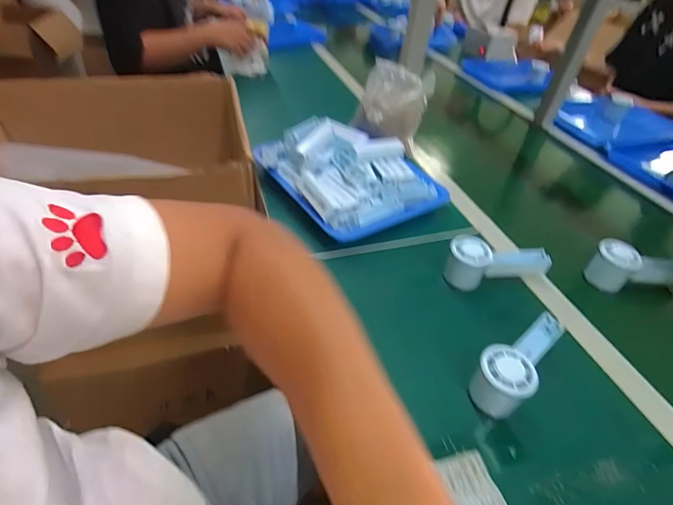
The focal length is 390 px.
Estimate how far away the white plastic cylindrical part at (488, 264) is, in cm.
57.6
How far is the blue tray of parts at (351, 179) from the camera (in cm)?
72.3
